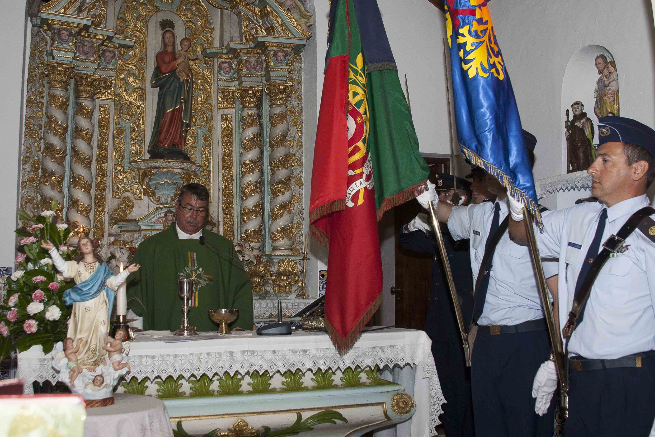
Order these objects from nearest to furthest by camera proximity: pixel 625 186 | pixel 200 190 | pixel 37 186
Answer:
pixel 625 186 < pixel 200 190 < pixel 37 186

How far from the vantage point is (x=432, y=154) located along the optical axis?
20.8 ft

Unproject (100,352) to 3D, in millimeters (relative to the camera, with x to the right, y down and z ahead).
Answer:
(-1010, 593, 2648)

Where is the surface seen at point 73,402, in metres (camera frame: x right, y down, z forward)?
(-0.35, 0.26, 0.83)

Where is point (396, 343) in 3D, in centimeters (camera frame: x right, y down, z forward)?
(42, 75, 358)

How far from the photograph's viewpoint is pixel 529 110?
5625mm

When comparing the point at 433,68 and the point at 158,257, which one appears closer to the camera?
the point at 158,257

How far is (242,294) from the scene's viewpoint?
4391mm

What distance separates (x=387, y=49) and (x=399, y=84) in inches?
9.2

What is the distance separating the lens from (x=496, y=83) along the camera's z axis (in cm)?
285

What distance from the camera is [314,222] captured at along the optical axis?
3623 mm

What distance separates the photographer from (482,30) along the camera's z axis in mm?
2893

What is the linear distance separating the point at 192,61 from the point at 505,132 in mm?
4793

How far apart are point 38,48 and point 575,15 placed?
4910 mm

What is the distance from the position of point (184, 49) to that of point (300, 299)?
310 centimetres

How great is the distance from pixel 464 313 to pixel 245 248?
285 centimetres

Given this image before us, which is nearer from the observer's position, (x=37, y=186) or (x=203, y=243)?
(x=203, y=243)

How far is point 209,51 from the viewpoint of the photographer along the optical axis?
264 inches

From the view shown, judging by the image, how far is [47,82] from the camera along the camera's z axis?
593 centimetres

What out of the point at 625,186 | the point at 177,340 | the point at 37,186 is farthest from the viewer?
the point at 37,186

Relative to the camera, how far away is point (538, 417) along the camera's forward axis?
289 cm

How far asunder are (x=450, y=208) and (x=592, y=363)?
1.51 meters

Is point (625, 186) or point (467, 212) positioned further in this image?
point (467, 212)
